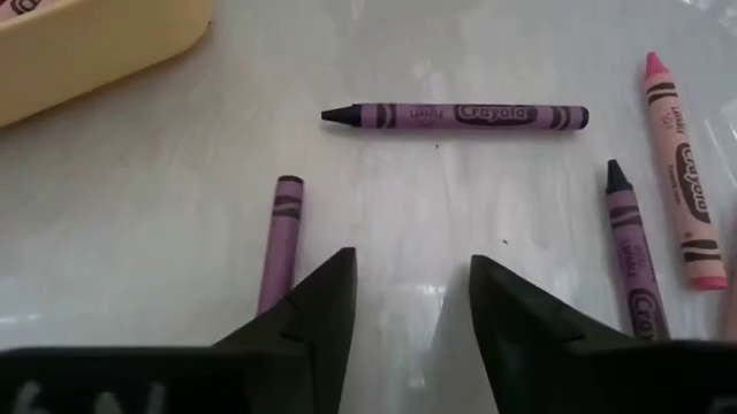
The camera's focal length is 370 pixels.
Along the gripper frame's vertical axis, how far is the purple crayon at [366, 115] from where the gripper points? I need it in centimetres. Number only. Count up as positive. 4.1
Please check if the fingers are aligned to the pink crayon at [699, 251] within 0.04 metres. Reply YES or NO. NO.
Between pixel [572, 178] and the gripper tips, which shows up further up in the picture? Pixel [572, 178].
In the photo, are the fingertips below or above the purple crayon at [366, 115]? Below.
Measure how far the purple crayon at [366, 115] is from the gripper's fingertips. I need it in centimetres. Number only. 5.1
